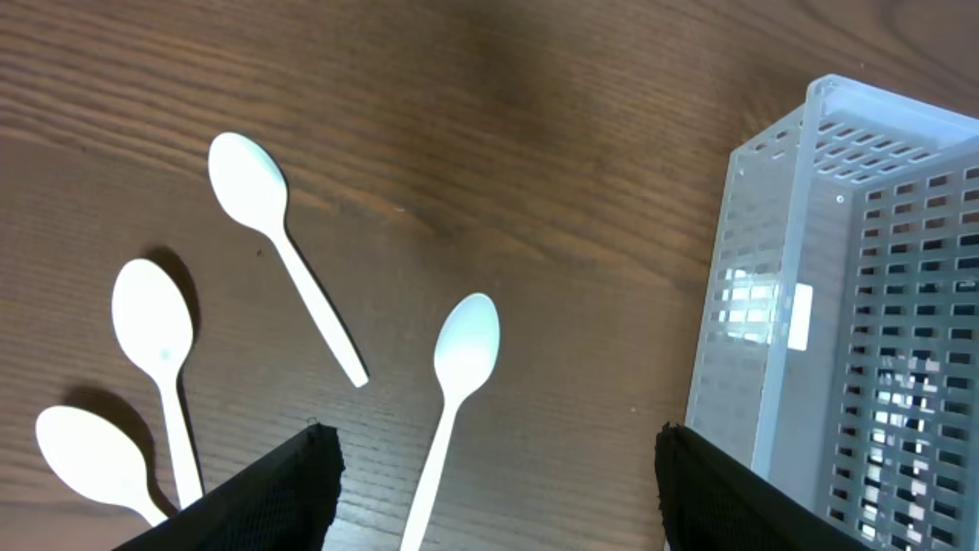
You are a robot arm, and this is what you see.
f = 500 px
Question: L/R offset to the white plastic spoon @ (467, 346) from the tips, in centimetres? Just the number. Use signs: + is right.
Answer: -1.5

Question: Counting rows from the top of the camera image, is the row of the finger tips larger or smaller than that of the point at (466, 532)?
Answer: smaller

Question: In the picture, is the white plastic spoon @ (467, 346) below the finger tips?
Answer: no

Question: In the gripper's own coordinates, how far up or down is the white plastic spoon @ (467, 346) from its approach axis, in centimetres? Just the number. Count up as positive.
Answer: -9.9

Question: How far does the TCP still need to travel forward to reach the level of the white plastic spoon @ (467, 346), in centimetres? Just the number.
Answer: 18.2

